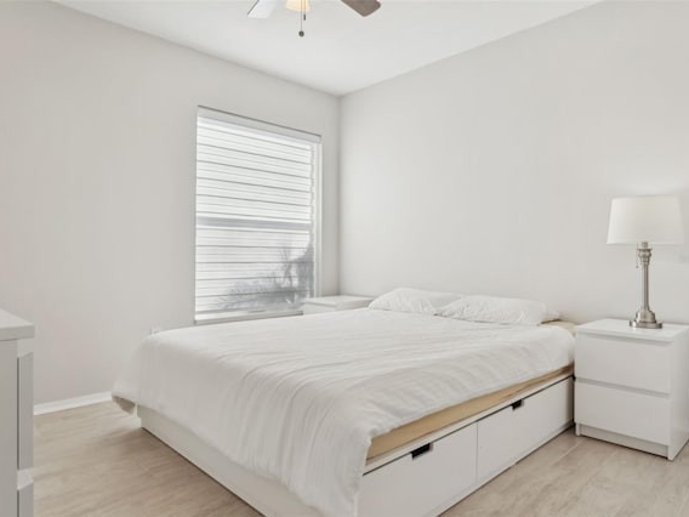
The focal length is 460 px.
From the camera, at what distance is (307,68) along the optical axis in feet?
13.6

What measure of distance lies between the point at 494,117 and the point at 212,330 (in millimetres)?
2716

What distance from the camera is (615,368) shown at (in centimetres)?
257

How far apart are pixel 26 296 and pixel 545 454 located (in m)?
3.27

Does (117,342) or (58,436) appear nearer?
(58,436)

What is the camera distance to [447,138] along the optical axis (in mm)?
4001

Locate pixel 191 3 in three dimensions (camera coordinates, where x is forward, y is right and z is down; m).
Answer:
(3.06, -1.04, -1.73)

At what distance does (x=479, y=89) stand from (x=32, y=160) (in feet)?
11.0

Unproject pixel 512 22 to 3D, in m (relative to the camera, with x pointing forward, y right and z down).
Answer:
(3.37, 1.23, -1.73)

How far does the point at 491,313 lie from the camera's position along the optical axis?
3.16m

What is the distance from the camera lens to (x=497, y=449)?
2169 millimetres

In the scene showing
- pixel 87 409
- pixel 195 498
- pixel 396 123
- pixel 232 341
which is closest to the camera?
pixel 195 498

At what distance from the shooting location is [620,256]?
3036 mm

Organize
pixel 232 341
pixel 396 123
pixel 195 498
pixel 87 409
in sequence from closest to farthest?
pixel 195 498 → pixel 232 341 → pixel 87 409 → pixel 396 123

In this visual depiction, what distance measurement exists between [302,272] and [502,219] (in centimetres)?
201

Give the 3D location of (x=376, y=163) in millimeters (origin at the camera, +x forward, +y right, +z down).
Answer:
(4574, 320, -955)

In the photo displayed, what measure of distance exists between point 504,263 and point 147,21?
324cm

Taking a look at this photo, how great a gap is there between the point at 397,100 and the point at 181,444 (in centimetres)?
349

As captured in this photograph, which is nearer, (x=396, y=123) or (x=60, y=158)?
(x=60, y=158)

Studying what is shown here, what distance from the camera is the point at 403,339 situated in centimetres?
257

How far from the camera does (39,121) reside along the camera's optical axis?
2.99 m

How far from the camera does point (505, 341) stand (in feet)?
8.16

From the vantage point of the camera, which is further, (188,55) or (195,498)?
(188,55)
